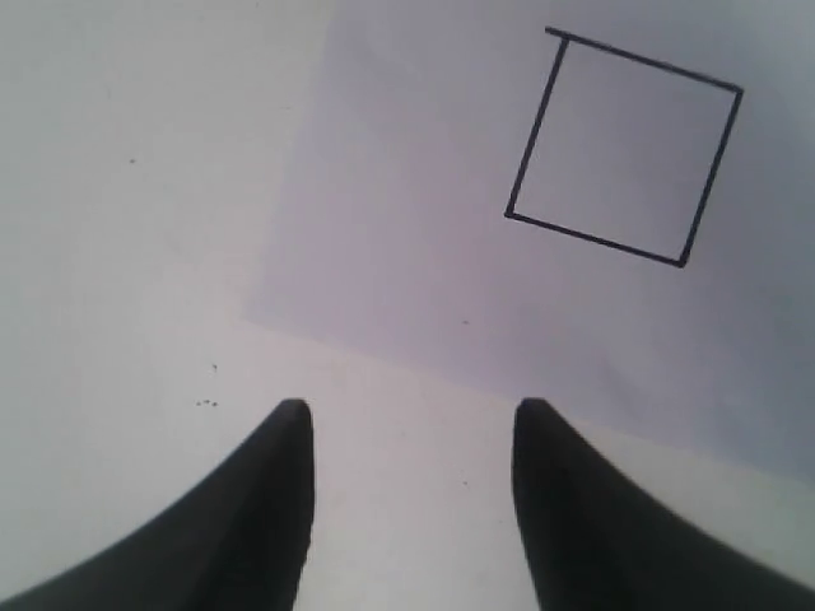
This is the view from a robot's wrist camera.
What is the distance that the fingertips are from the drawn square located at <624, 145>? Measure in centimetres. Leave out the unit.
20.1
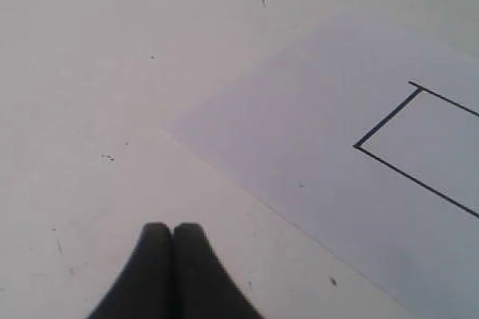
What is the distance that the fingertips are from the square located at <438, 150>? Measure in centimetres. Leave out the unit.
25.9
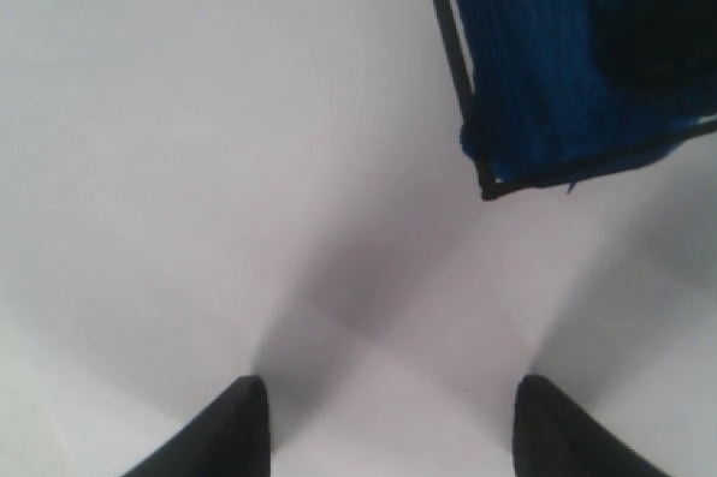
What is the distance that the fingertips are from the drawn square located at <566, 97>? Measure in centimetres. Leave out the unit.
6.9
